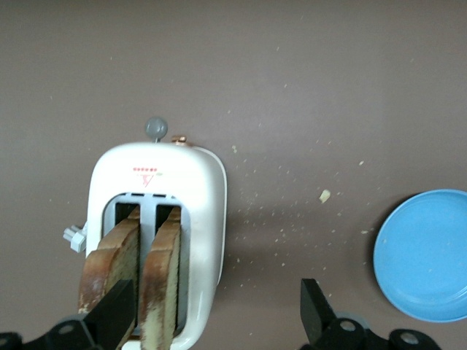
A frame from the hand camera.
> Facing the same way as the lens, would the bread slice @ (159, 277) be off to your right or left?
left
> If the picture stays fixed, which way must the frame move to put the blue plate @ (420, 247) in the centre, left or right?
right
